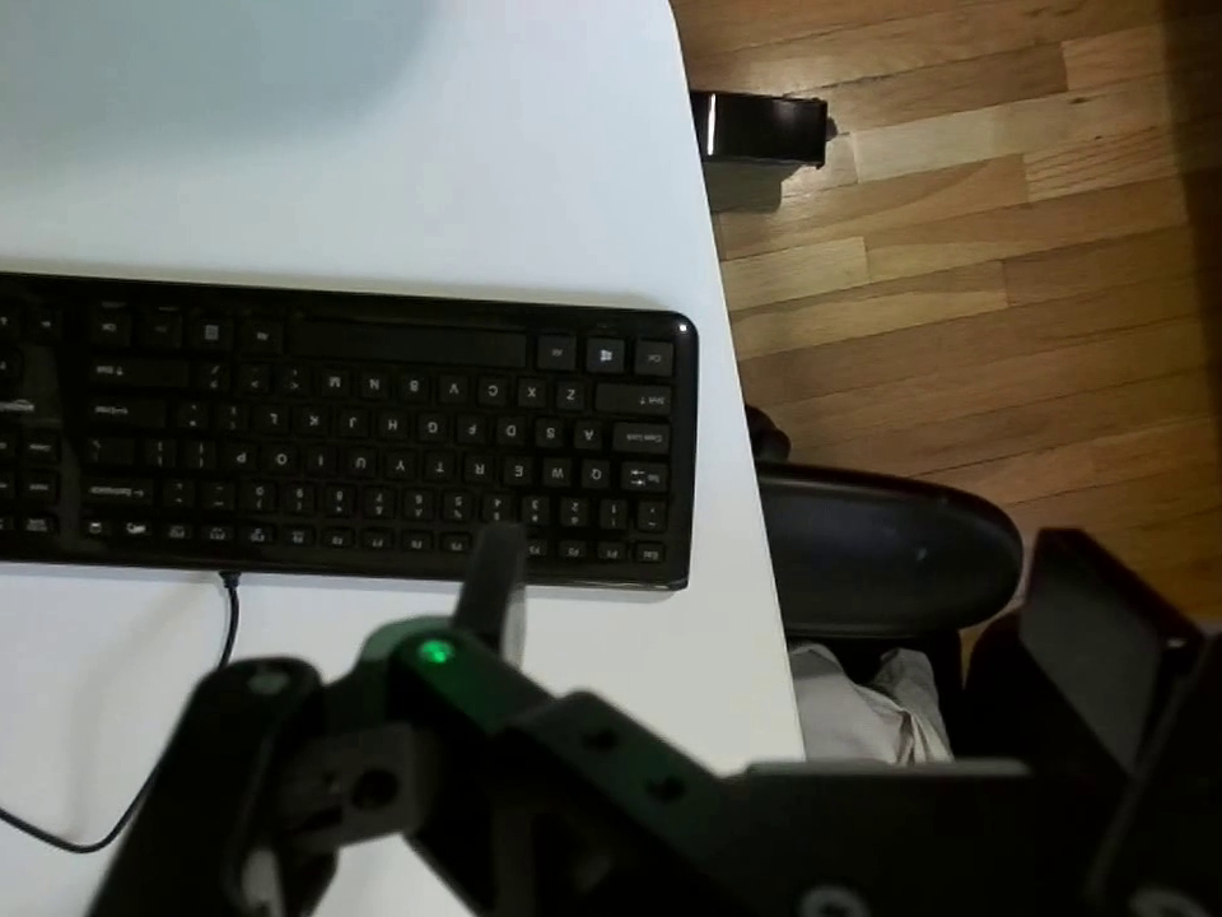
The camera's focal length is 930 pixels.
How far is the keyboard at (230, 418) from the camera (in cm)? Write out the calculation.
True span ≈ 13.7 cm
Opposite edges: (224, 567), (236, 287)
Apparent span = √((236 - 224)² + (567 - 287)²) = 280 px
Depth = focal length · true span / apparent span = 930 · 13.7 / 280 = 45.5 cm
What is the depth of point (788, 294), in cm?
120.5
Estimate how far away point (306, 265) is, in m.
0.46
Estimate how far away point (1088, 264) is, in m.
1.21
